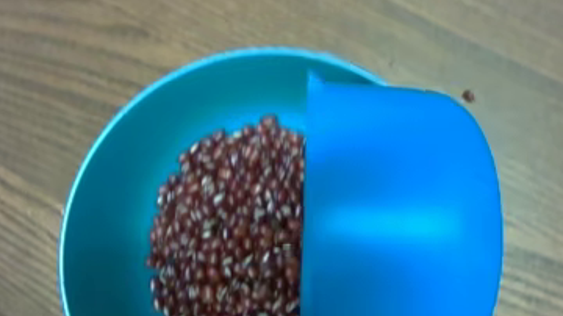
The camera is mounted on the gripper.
What's the distance from my viewpoint to the point at (86, 249)?
Answer:
21.6 centimetres
Estimate the extra distance from the camera to the point at (36, 299) compared with the point at (163, 179).
Answer:
5.0 centimetres
What distance separates the point at (32, 141) from the camera?
Answer:
32.2 centimetres
Find the distance between the point at (332, 69) and the camera.
Answer:
21.6 centimetres
I need to know which of the point at (376, 14) and the point at (150, 307) is farther from the camera.
Answer:
the point at (376, 14)
